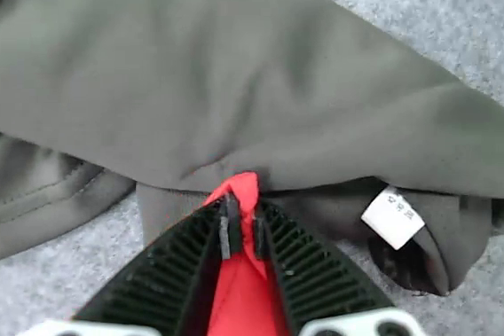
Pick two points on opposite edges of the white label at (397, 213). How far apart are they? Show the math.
Real span ≈ 1.4 cm
Opposite edges: (378, 233), (408, 203)
Apparent span = √((408 − 378)² + (233 − 203)²) = 42 px
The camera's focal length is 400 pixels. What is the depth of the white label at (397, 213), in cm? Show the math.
Depth = focal length × real span ÷ apparent span = 400 × 1.4 ÷ 42 = 13.3 cm
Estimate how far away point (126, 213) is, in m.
0.152
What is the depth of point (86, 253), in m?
0.152
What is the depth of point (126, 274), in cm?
9.2
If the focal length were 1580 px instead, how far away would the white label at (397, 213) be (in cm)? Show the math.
Depth = focal length × real span ÷ apparent span = 1580 × 1.4 ÷ 42 = 52.7 cm
